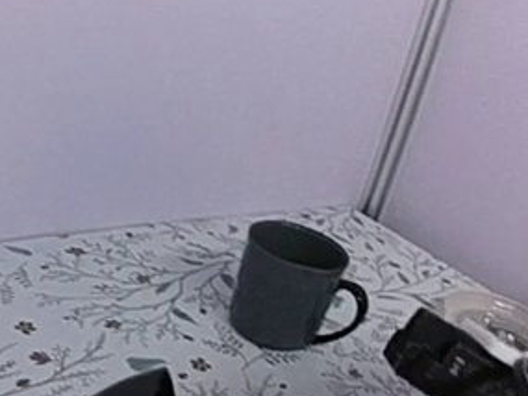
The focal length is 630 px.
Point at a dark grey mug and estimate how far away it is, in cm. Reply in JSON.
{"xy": [289, 282], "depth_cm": 50.9}
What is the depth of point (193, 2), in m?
0.588
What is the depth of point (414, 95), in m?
0.881
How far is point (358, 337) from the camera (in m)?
0.604
